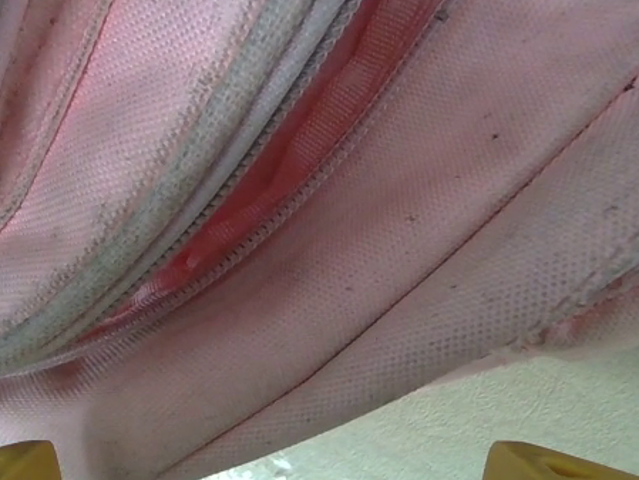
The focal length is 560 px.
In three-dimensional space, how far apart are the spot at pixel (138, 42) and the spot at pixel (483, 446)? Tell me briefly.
Estimated: 124 mm.
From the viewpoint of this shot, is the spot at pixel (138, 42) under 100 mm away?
Yes
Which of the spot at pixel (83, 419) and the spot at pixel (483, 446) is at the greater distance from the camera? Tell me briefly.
The spot at pixel (483, 446) sits farther back.
